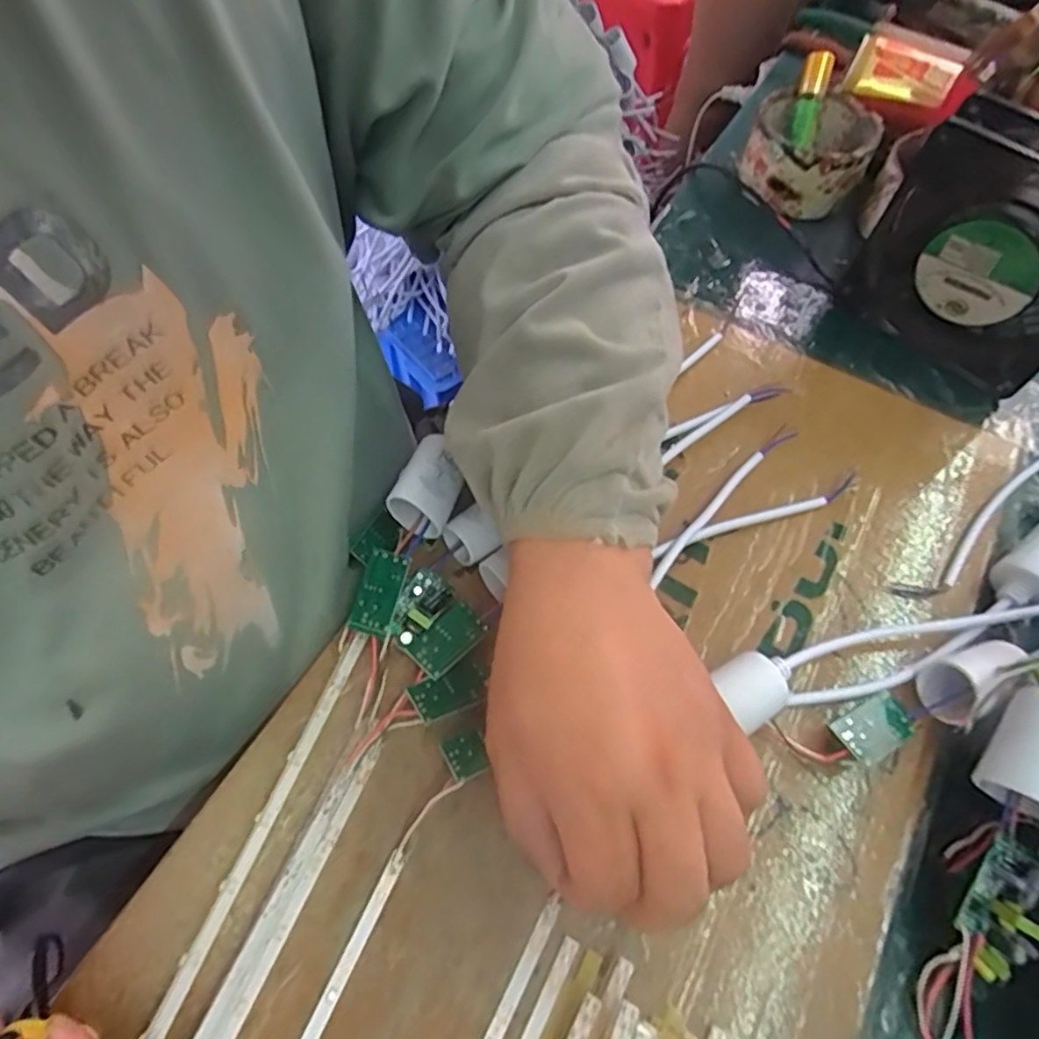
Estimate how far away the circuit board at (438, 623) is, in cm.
30.4
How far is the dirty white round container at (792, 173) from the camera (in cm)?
46.5
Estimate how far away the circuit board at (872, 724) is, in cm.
28.1
